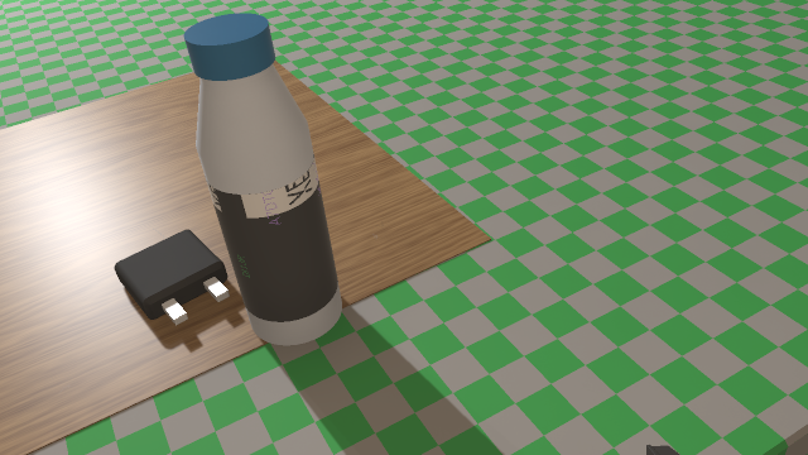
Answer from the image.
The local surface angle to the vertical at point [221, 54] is 0°.
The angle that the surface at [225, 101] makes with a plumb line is 18°.
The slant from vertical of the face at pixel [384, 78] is 90°.
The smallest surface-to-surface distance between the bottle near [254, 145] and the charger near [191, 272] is 1.1cm.
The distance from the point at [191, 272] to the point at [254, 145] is 11.1cm.
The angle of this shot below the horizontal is 37°.
